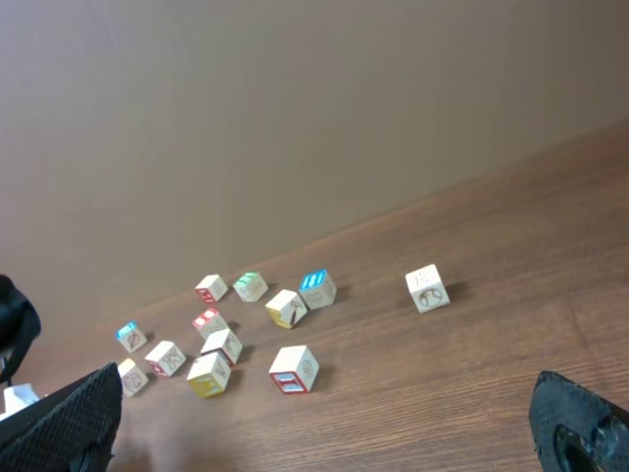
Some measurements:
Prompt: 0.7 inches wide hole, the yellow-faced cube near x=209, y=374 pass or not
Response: no

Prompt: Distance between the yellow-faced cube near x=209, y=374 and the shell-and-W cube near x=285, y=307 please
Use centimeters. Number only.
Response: 10.4

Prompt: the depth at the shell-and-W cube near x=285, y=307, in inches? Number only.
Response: 18.6

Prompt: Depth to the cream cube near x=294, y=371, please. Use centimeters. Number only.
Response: 36.5

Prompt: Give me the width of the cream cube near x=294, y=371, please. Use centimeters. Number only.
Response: 4.0

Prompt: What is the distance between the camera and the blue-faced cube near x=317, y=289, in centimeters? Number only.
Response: 47.4

